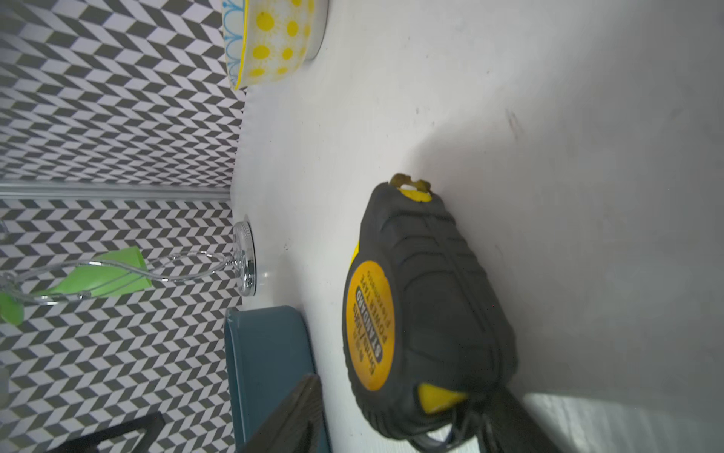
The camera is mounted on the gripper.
What's the lateral misalignment of the patterned bowl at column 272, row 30 relative to the jaws?
[1] 6.3 cm to the left
[2] 6.3 cm to the right
Answer:
[1]
Homework: in the wrist camera image, how far above or below the gripper axis is the patterned bowl?
[1] 12.2 cm up
[2] 12.2 cm down
Answer:
[1]
Determine if the end effector, advanced 20 cm along its pointing direction, would still be short of the patterned bowl.
[1] No
[2] Yes
Answer:
[1]
